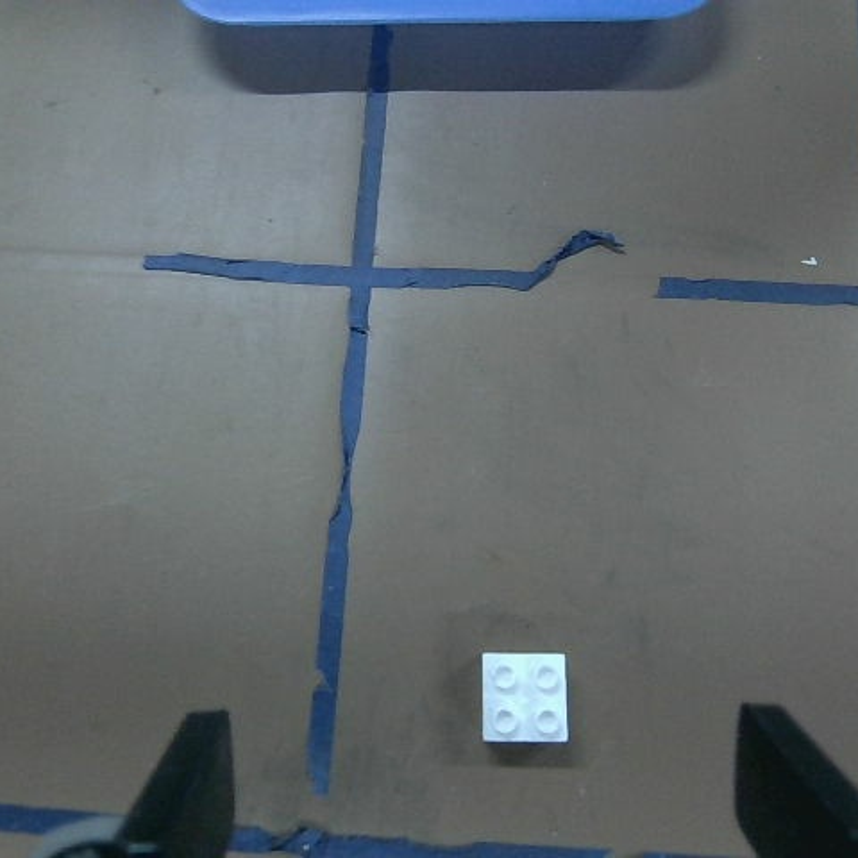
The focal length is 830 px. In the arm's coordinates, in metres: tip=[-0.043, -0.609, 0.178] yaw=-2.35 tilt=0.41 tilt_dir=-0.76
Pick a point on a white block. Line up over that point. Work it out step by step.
White block: pixel (524, 683)
Where the gripper would land: (456, 708)
Offset right in the picture ≈ 0.026 m
Offset up in the picture ≈ 0.009 m
Picture right, in the arm's axes = (cos(yaw), sin(yaw)) = (cos(-2.35), sin(-2.35)) = (-0.703, -0.711)
Picture up, in the arm's axes = (-sin(yaw), cos(yaw)) = (0.711, -0.703)
Move = offset right × picture right + offset up × picture up = 0.026 × (-0.703, -0.711) + 0.009 × (0.711, -0.703) = (-0.012, -0.025) m
Goal = tip + move = (-0.043, -0.609) + (-0.012, -0.025) = (-0.055, -0.634) m
Length of the move = √((-0.012)² + (-0.025)²) = 0.028 m
Lined up to begin with (within 0.02 m)? 0.028 ≥ 0.02, so no
